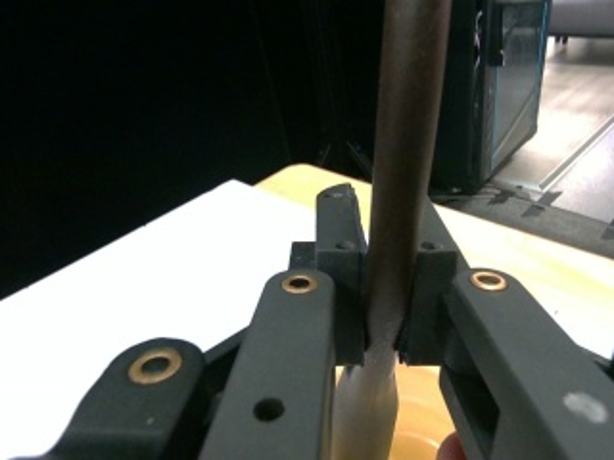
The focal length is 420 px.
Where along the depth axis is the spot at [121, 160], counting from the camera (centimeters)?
115.8
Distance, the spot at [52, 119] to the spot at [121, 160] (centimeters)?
18.0
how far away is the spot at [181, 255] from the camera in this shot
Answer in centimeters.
41.9
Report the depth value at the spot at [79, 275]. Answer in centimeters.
42.7
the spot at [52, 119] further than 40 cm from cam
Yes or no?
yes
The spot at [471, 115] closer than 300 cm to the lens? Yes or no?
yes
